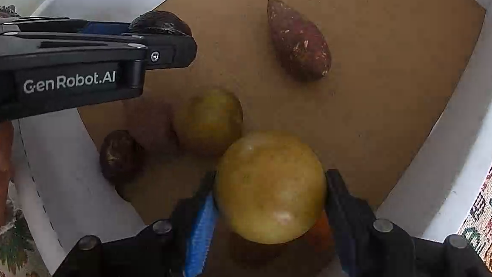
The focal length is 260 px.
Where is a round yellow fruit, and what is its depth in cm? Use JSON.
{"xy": [270, 187], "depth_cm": 9.1}
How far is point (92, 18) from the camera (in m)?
0.203
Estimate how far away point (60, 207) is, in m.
0.099
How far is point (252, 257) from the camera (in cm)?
16.2
